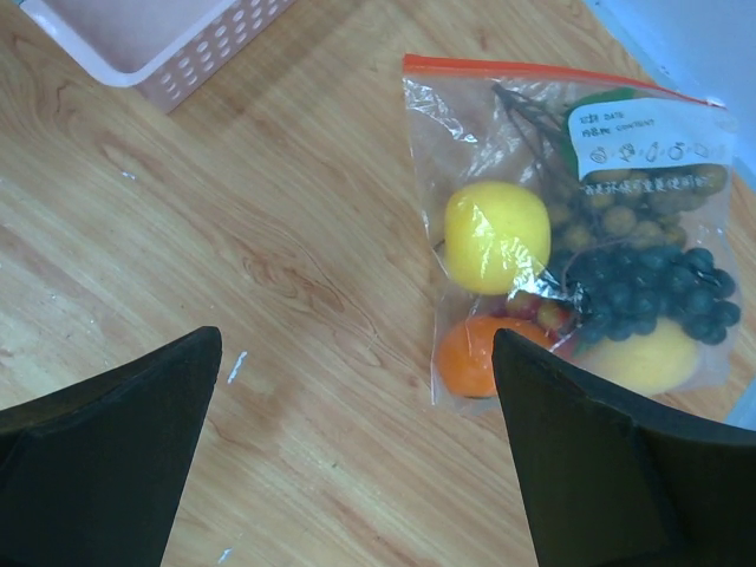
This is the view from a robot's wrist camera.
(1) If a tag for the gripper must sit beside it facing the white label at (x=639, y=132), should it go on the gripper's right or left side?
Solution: Right.
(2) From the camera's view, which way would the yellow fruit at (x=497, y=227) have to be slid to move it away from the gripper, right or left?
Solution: Right.
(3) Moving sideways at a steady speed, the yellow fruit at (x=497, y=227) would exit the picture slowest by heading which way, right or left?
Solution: Left.
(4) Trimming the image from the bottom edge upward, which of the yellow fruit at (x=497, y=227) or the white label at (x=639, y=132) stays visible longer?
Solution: The white label.
